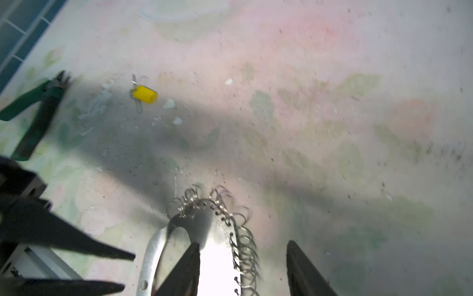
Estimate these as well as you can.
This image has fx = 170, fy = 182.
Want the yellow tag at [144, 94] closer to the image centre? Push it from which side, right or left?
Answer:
Left.
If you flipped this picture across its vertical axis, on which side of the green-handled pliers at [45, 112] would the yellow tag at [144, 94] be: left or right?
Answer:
Left.
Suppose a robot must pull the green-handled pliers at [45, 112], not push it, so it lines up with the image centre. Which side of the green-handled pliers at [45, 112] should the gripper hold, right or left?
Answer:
Right.
